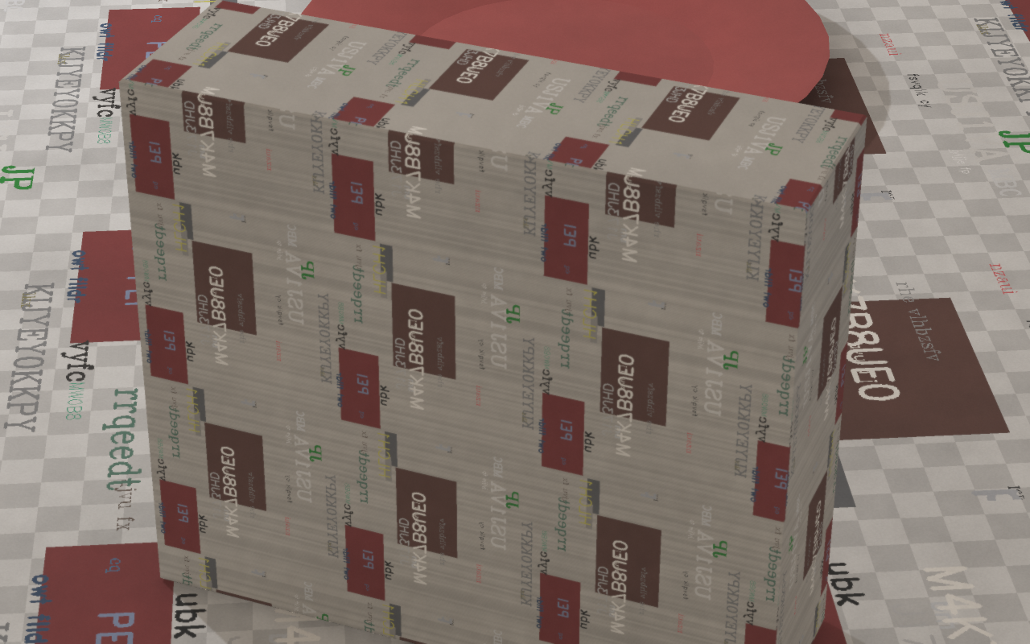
### Find the depth of the box near [488, 336].
(1) 42.4 cm
(2) 74.0 cm
2

### How far is the surface at [24, 79] from where the picture was taken?
(1) 115.0 cm
(2) 223.6 cm
1

### What distance is the surface at [177, 18] from the camera at?
(1) 206.6 cm
(2) 70.4 cm
(3) 120.6 cm
3

### i need the depth for the surface at [104, 146]
(1) 33.4 cm
(2) 60.5 cm
(3) 109.6 cm
(4) 18.4 cm
3

### How far is the surface at [286, 236] from where the picture was taken?
(1) 74.9 cm
(2) 557.8 cm
(3) 285.7 cm
(4) 146.3 cm
1

### Is the surface at [727, 132] more distant from the camera than 40 cm?
(1) No
(2) Yes
2

### Give the 3D distance separating the surface at [146, 502] and the box near [488, 336].
(1) 28.4 cm
(2) 12.5 cm
(3) 18.8 cm
3

### Tell me the distance from the camera to the surface at [725, 333].
(1) 70.9 cm
(2) 119.5 cm
1

